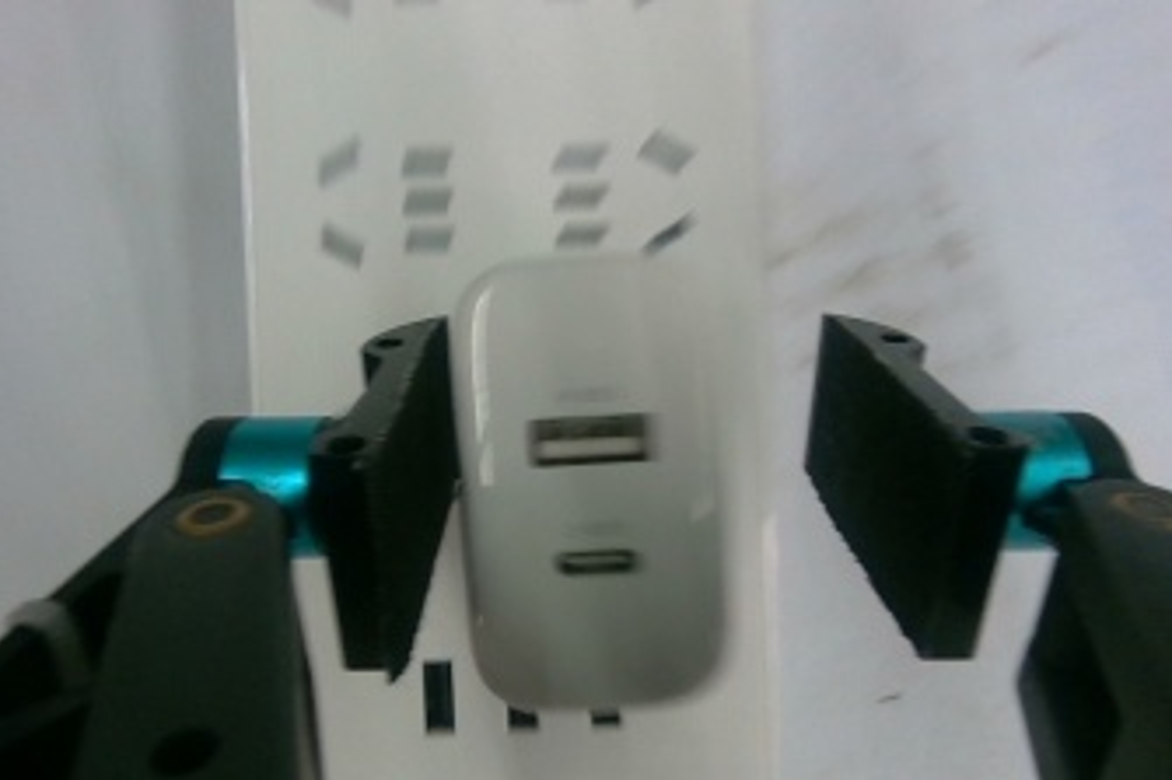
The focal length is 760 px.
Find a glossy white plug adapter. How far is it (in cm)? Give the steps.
Location: (592, 491)
Edges: (577, 259), (602, 706)
Size in the image = √((602 − 577)² + (706 − 259)²) = 448 px
True size ≈ 6.1 cm
Depth = focal length × true size / size in the image = 760 × 6.1 / 448 = 10.3 cm
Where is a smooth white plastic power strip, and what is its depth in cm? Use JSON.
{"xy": [484, 131], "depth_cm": 12.6}
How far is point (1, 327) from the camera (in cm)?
15.5
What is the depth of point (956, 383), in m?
0.158
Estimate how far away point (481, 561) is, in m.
0.104
